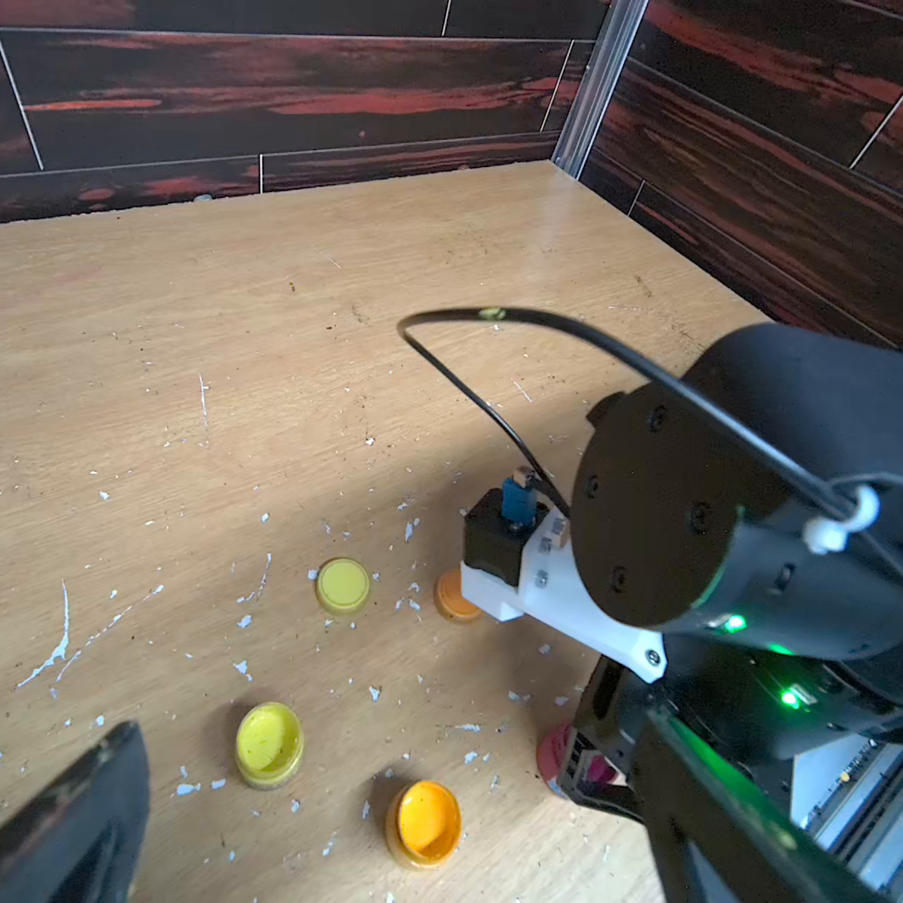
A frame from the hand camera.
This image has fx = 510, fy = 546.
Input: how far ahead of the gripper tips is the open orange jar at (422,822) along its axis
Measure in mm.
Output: about 77 millimetres
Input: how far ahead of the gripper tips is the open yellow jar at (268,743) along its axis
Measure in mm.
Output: about 100 millimetres
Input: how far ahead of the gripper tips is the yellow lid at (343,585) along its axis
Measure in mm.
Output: about 185 millimetres
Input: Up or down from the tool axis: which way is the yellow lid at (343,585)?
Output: down
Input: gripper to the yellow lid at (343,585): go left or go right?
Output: left
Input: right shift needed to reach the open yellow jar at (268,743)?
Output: no
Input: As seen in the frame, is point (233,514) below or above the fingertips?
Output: above
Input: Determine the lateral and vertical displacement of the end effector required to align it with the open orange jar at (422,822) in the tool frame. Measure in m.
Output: right 0.017 metres, down 0.162 metres
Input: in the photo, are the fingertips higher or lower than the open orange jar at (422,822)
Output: higher
